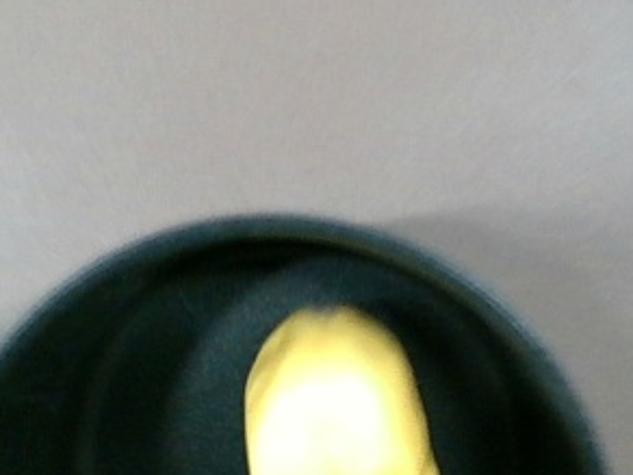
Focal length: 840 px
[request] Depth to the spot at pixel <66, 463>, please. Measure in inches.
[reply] The spot at pixel <66, 463> sits about 11.6 inches away.
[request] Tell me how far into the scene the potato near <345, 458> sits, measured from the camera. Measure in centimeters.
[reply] Around 24.2 centimeters.
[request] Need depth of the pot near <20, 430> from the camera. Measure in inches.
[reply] It's roughly 10.0 inches from the lens.
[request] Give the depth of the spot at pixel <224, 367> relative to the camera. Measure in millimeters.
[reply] Close to 299 millimeters.
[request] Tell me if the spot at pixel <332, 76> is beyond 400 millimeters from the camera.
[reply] no
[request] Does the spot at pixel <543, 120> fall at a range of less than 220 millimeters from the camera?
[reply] no
